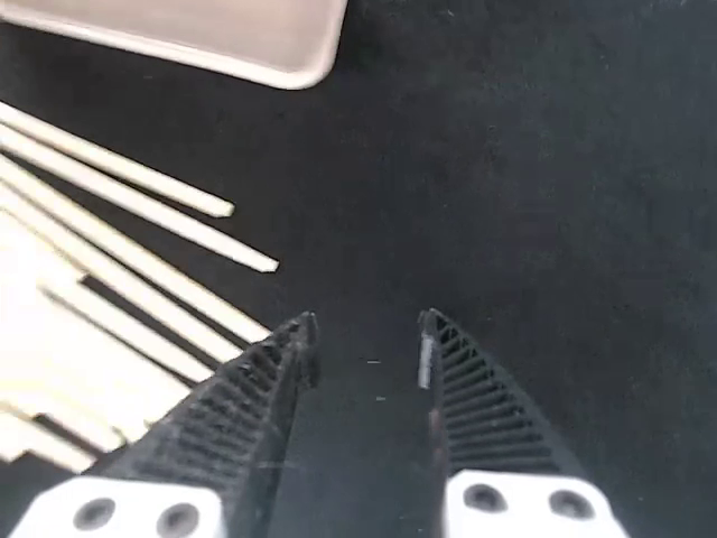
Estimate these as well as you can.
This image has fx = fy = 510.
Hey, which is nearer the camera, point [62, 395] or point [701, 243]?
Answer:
Point [62, 395].
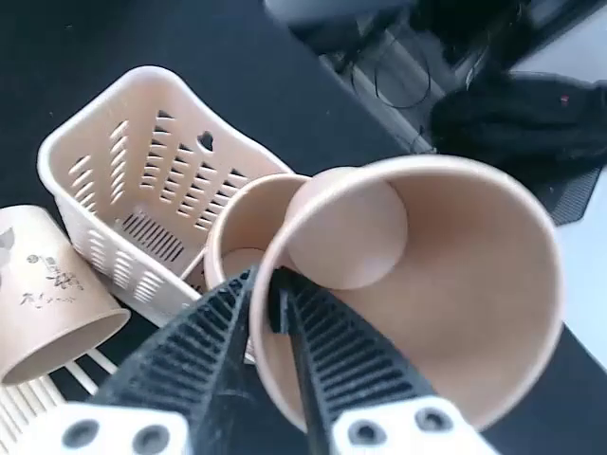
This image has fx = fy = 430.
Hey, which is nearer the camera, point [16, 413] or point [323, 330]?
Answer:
Point [323, 330].
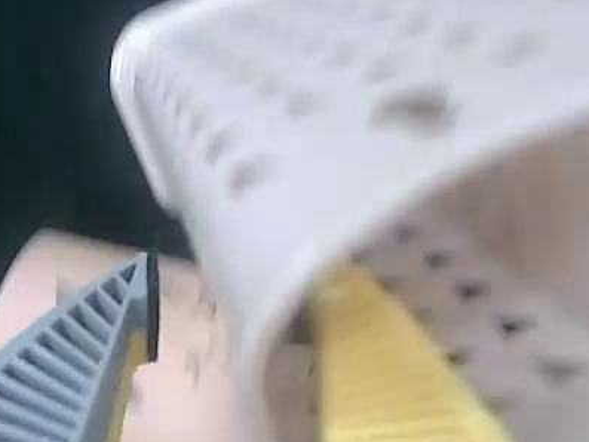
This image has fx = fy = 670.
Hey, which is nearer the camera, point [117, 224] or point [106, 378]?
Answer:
Point [106, 378].
